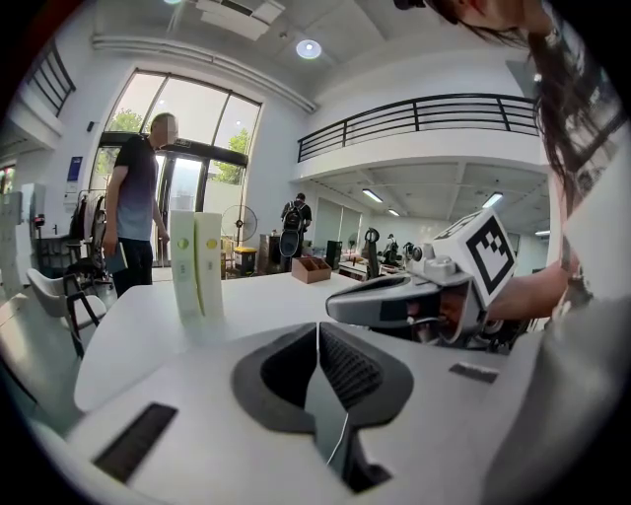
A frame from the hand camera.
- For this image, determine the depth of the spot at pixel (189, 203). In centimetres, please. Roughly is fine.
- 254 cm
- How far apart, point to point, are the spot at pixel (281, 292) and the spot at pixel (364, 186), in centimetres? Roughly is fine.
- 442 cm
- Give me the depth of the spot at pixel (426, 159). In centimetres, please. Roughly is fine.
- 174 cm
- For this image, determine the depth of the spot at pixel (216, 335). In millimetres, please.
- 308 mm
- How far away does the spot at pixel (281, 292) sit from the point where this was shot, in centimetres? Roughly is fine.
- 65 cm
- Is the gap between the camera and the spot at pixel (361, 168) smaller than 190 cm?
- Nope
